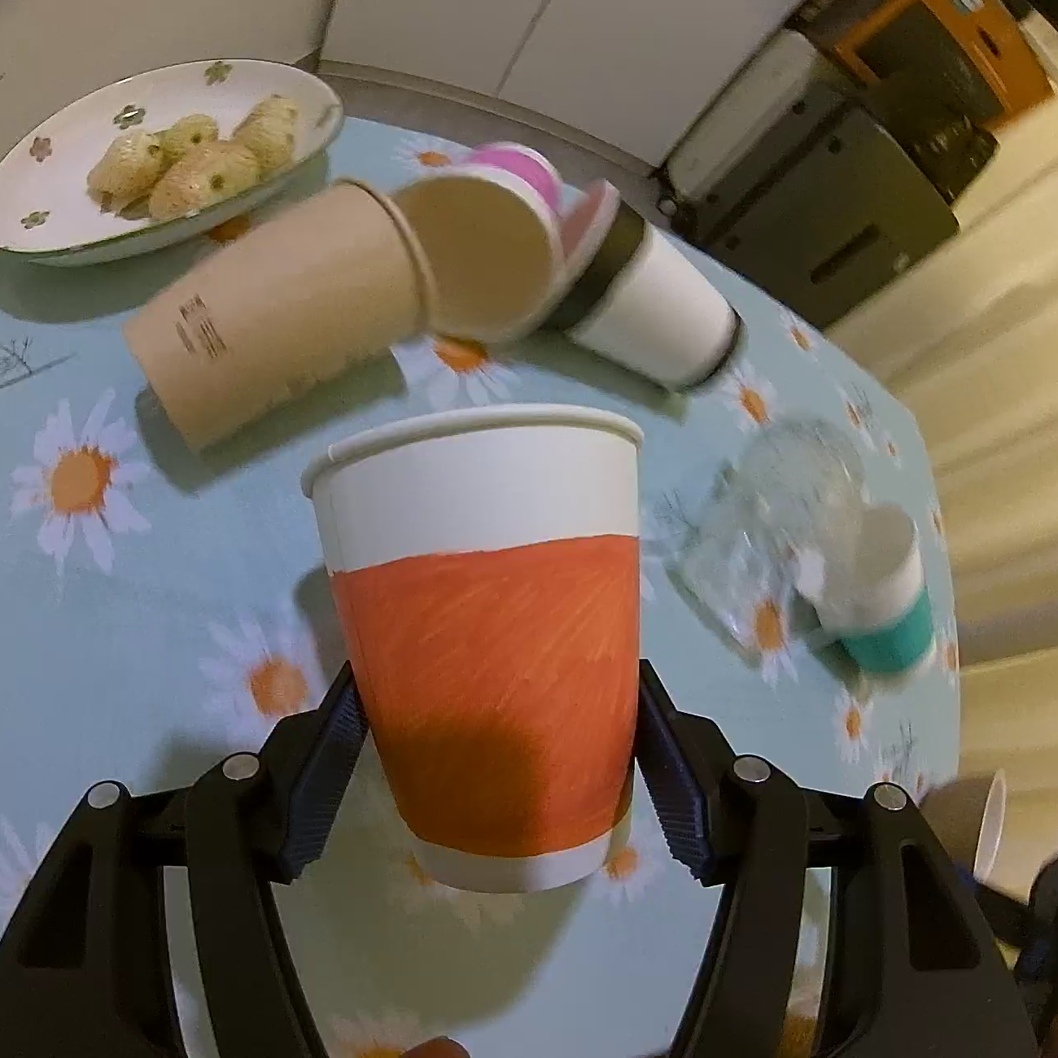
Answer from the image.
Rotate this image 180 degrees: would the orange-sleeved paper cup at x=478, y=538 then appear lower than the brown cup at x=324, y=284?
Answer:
no
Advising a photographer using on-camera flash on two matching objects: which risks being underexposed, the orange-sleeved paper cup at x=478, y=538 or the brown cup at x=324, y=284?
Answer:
the brown cup
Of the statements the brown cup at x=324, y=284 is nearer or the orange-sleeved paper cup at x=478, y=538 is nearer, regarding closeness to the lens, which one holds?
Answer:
the orange-sleeved paper cup is nearer
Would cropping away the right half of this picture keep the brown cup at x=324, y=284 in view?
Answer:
yes
